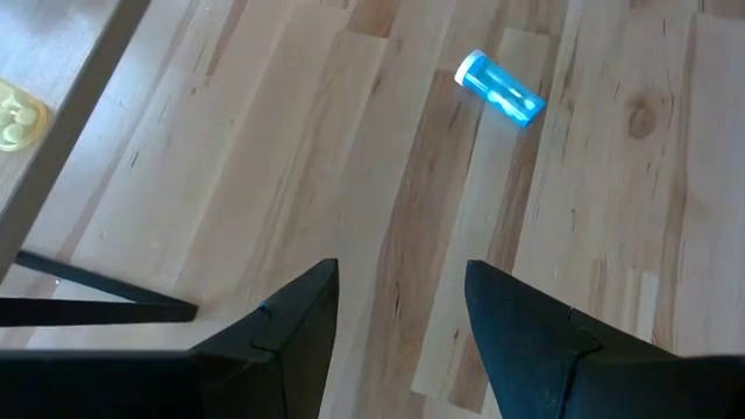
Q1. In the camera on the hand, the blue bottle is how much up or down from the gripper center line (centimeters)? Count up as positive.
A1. 5

